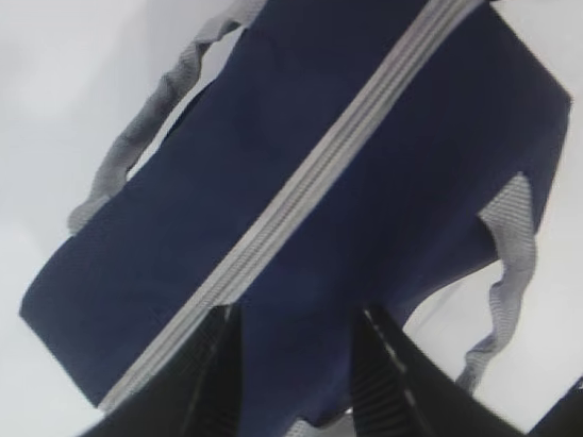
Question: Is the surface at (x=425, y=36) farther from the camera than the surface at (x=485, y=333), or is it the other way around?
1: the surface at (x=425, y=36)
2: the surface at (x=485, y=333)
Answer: 2

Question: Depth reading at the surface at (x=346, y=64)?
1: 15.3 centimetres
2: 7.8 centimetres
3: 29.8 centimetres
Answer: 1

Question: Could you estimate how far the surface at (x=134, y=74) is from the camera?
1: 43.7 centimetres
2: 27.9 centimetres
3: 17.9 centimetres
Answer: 1

